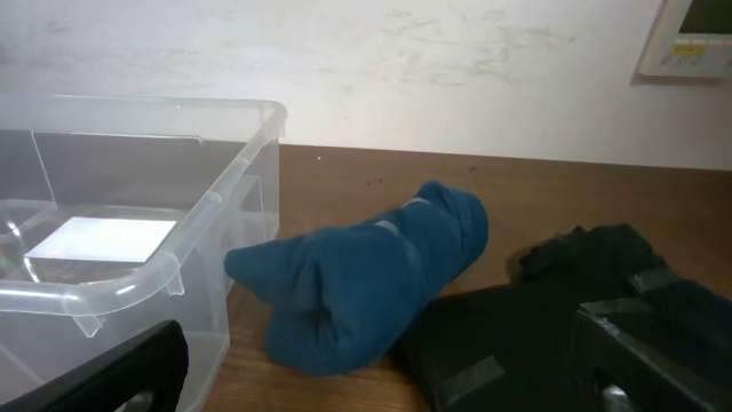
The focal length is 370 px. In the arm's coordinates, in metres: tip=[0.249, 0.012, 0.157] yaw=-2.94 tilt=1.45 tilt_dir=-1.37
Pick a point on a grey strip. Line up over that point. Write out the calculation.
Grey strip: at (484, 371)
Spot straight below the gripper: below the picture
Offset right in the picture ≈ 0.074 m
Offset up in the picture ≈ 0.071 m
Picture right, in the arm's axes = (cos(yaw), sin(yaw)) = (cos(-2.94), sin(-2.94)) = (-0.980, -0.200)
Picture up, in the arm's axes = (-sin(yaw), cos(yaw)) = (0.200, -0.980)
Move = offset right * picture right + offset up * picture up = 0.074 * (-0.980, -0.200) + 0.071 * (0.200, -0.980) = (-0.058, -0.084) m
Goal = tip + move = (0.249, 0.012) + (-0.058, -0.084) = (0.191, -0.072) m
Length of the move = sqrt((-0.058)^2 + (-0.084)^2) = 0.102 m
Lined up to begin with (within 0.02 m)? 0.102 >= 0.02, so no
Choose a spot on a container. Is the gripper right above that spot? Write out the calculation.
Container: at (141, 176)
Spot straight below the gripper: below the picture
Offset right in the picture ≈ -0.257 m
Offset up in the picture ≈ 0.316 m
Picture right, in the arm's axes = (cos(yaw), sin(yaw)) = (cos(-2.94), sin(-2.94)) = (-0.980, -0.200)
Picture up, in the arm's axes = (-sin(yaw), cos(yaw)) = (0.200, -0.980)
Move = offset right * picture right + offset up * picture up = -0.257 * (-0.980, -0.200) + 0.316 * (0.200, -0.980) = (0.315, -0.258) m
Goal = tip + move = (0.249, 0.012) + (0.315, -0.258) = (0.564, -0.246) m
Length of the move = sqrt(0.315^2 + (-0.258)^2) = 0.407 m
Lined up (within 0.02 m)? 0.407 >= 0.02, so no
